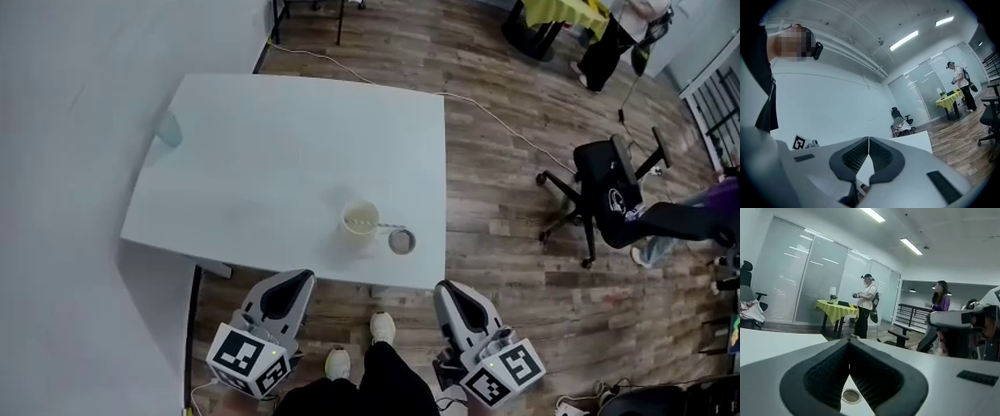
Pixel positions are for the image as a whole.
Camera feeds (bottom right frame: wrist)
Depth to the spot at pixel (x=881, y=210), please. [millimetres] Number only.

2492

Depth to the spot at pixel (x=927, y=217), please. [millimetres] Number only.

2736

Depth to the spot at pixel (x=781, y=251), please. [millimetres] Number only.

1867

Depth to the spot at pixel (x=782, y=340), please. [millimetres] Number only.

515

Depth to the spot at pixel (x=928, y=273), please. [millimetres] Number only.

4595

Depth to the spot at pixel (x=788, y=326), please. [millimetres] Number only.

2274

